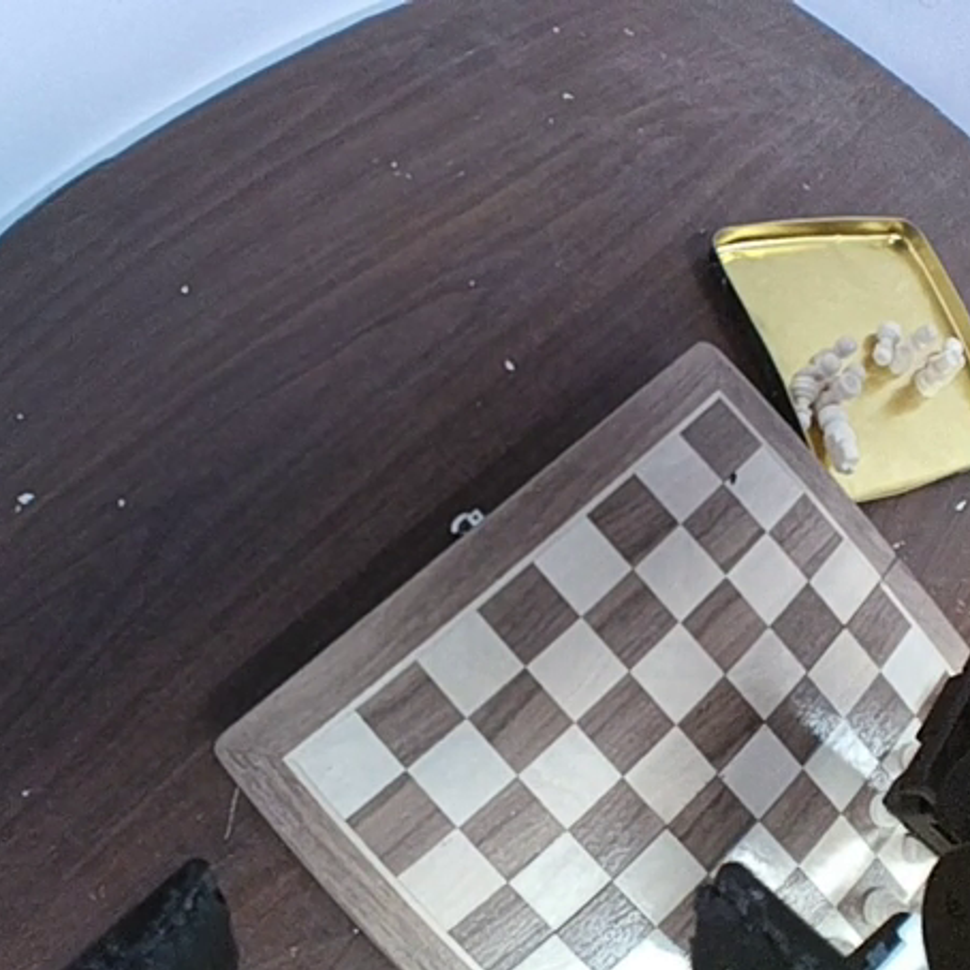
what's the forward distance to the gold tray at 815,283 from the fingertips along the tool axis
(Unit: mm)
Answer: 350
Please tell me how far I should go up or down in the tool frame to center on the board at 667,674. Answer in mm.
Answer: down by 81
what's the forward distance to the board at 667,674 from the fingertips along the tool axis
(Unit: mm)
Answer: 171
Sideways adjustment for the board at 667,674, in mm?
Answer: right by 83
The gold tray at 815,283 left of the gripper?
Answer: nope
